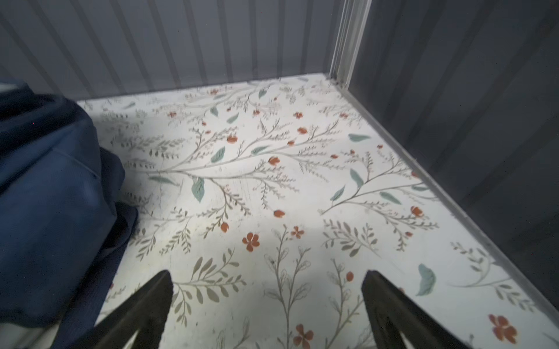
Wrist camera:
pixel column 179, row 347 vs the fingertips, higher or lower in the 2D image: lower
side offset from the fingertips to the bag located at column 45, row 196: 14.6 cm to the left
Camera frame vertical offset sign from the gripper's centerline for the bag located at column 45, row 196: up
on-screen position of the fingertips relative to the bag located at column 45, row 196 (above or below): below
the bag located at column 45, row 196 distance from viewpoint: 12.9 cm
